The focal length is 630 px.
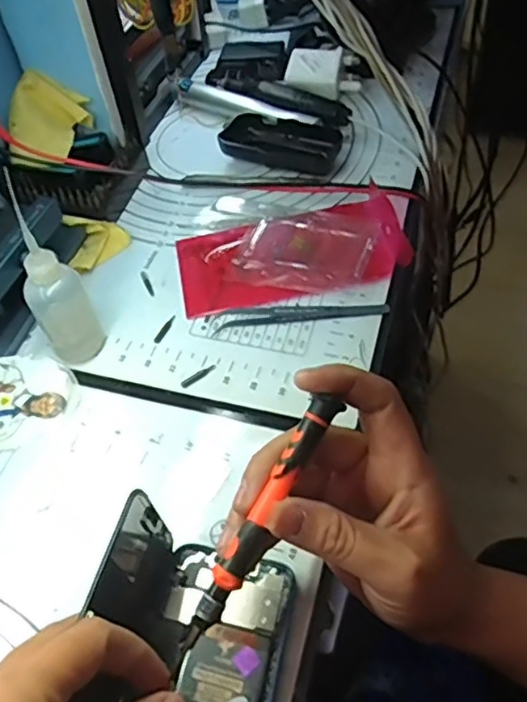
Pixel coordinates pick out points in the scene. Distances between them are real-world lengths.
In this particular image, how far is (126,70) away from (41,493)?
1.214ft

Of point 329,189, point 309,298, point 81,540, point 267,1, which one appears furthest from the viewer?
point 267,1

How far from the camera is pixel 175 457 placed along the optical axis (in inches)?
15.63

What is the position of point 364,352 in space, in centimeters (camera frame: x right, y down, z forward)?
(6.9, 0.1, 43.6)

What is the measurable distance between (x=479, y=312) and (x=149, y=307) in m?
1.040

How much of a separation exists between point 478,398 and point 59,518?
40.56 inches

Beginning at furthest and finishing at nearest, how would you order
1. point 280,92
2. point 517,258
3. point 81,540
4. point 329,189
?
1. point 517,258
2. point 280,92
3. point 329,189
4. point 81,540

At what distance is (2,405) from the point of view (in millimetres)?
424

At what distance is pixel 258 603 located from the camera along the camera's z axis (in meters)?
0.332

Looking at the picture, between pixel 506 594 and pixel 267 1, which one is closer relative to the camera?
pixel 506 594

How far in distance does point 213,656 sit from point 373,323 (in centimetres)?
23.6

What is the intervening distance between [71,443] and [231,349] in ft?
0.411

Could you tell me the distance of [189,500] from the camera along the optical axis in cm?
37.6

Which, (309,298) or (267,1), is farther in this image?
(267,1)

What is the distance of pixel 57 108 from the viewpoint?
0.536m

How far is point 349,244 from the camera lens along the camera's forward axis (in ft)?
1.574

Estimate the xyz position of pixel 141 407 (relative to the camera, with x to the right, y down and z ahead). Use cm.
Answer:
(-8.2, 3.8, 42.0)

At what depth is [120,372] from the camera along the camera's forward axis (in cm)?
44.2

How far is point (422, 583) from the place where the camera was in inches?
11.14

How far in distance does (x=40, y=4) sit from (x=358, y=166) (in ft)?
0.967

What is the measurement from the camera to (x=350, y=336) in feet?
1.461

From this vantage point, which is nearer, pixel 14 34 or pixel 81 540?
pixel 81 540

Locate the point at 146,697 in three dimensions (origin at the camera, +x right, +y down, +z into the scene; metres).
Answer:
(-0.049, 0.145, 0.268)
